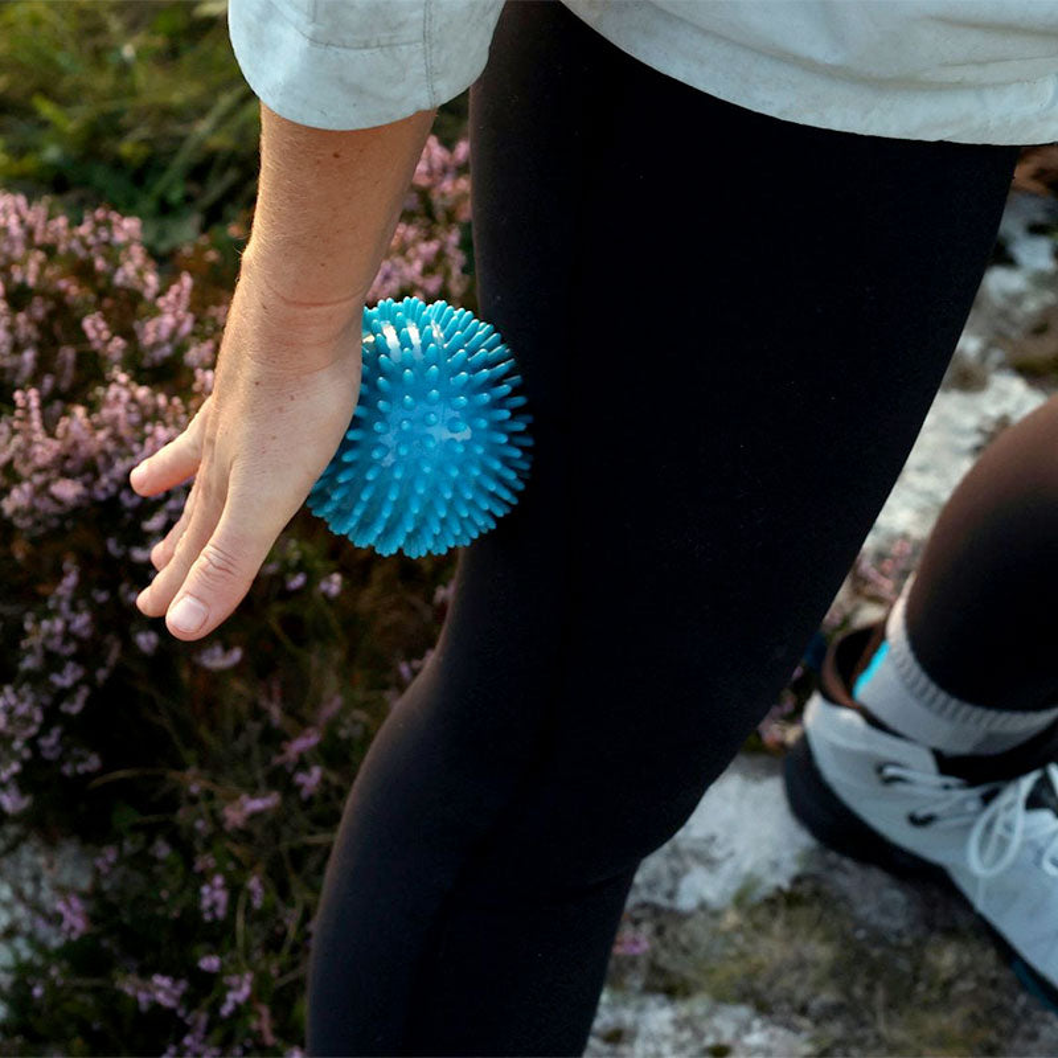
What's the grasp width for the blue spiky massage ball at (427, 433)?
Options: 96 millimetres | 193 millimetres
96 millimetres
